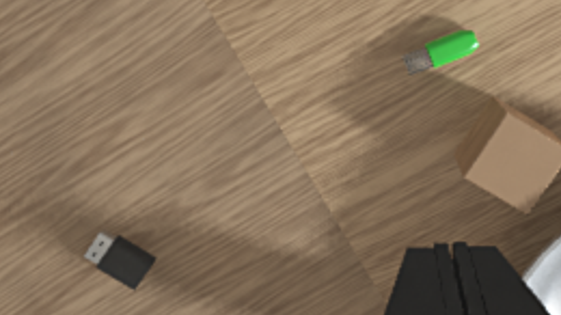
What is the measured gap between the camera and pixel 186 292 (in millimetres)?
454

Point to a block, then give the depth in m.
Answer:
[510, 156], 0.356 m

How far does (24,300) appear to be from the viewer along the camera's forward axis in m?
0.468

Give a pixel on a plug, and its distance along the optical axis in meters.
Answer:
(441, 50), 0.372 meters

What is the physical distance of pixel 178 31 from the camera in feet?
1.320

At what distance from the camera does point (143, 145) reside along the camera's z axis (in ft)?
1.399
